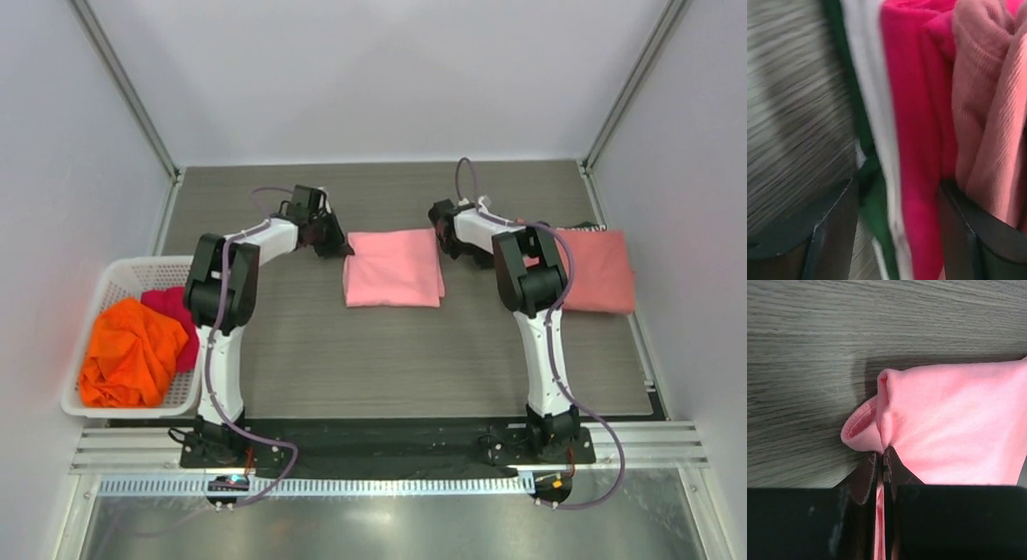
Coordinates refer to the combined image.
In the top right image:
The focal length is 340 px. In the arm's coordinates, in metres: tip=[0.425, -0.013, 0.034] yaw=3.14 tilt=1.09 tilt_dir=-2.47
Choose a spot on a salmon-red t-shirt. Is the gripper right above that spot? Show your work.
Salmon-red t-shirt: at (1011, 99)
Where the gripper would land: (894, 190)
Gap right in the image ≈ -0.012 m (measured parallel to the ground, though from here the point appears right of the landing spot)
Gap up in the image ≈ 0.046 m
Image right, in the arm's axes = (cos(yaw), sin(yaw)) = (cos(3.14), sin(3.14)) = (-1.000, 0.002)
Image up, in the arm's axes = (-sin(yaw), cos(yaw)) = (-0.002, -1.000)
Move = gap right × image right + gap up × image up = -0.012 × (-1.000, 0.002) + 0.046 × (-0.002, -1.000) = (0.012, -0.046) m
New position = tip + move = (0.425, -0.013) + (0.012, -0.046) = (0.437, -0.059) m
Distance to move = √(0.012² + (-0.046)²) = 0.048 m
Lined up (within 0.02 m)? 0.048 ≥ 0.02, so no
